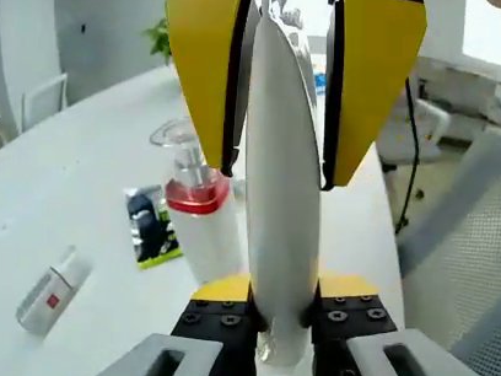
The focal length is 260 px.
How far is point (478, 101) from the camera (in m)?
1.767
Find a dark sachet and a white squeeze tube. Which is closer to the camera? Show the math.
Dark sachet: at (149, 223), depth ≈ 29.7 cm
White squeeze tube: at (281, 167), depth ≈ 6.1 cm
Compare the depths: 6.1 < 29.7
Closer: white squeeze tube
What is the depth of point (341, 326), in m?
0.064
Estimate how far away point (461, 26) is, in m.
1.601
